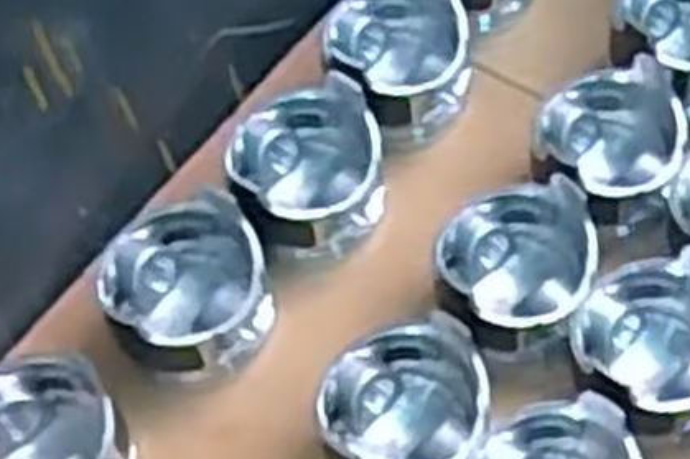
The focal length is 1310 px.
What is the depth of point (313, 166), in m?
0.705
